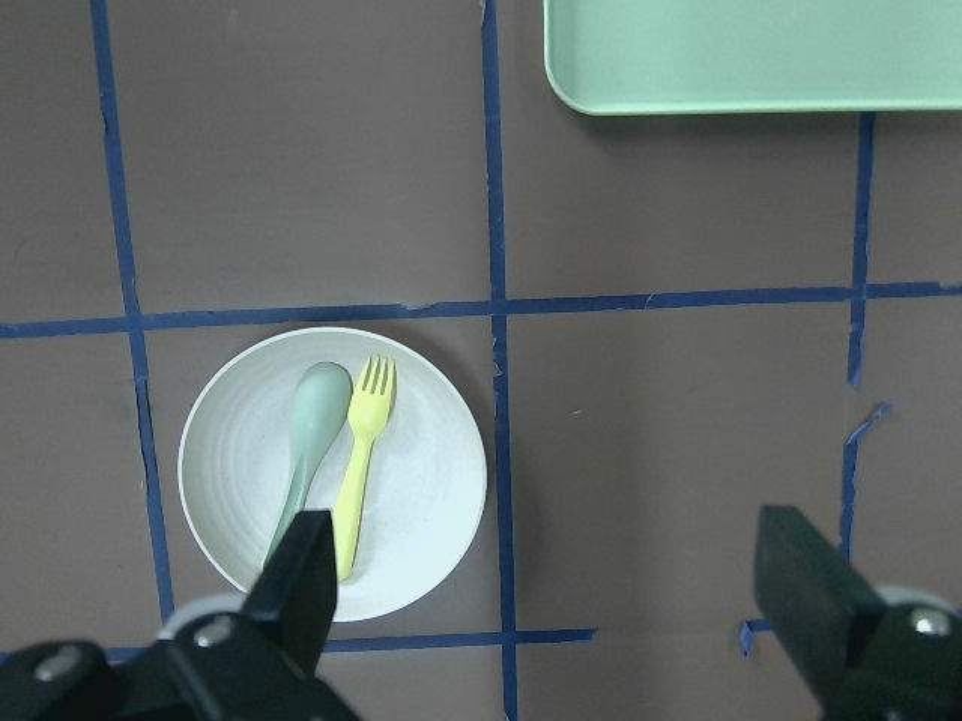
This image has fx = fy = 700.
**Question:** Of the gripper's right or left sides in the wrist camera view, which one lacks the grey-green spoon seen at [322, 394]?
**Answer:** right

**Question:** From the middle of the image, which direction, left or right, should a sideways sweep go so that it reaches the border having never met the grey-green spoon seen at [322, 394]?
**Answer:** right

